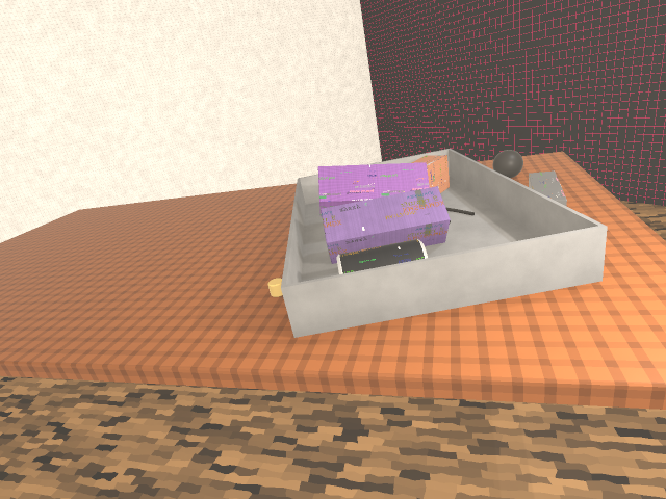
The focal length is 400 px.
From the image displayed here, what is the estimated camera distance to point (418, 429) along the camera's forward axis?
52.04 inches

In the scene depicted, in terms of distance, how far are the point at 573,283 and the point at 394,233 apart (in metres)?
0.257

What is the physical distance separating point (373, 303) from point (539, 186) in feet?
1.509

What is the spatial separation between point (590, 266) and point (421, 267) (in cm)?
21.3

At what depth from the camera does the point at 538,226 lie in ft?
2.088

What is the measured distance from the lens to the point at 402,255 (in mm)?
544

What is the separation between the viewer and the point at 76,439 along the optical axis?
1.577 m

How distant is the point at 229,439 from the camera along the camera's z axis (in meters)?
1.434

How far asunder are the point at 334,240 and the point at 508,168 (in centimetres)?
52.0

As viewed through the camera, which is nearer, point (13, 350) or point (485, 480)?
point (13, 350)

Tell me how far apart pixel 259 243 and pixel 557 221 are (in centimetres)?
56.2

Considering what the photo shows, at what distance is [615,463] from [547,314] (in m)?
0.968

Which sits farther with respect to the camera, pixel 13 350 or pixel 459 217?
pixel 459 217

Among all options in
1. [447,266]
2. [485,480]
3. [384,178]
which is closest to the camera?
[447,266]

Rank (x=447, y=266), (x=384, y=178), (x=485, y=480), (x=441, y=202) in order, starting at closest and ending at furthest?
(x=447, y=266)
(x=441, y=202)
(x=384, y=178)
(x=485, y=480)

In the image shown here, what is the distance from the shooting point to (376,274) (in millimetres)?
493

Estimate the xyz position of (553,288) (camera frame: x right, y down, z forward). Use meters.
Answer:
(0.280, 0.050, 0.512)

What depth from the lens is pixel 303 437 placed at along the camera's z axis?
1.382 metres

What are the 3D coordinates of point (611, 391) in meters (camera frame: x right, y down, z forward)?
(0.255, 0.130, 0.368)

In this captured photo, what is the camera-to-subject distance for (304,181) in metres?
1.044

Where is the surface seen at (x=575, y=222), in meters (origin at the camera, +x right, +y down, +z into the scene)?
(0.323, -0.035, 0.534)

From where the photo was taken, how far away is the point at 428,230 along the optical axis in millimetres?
653

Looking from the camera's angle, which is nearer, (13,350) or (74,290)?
(13,350)
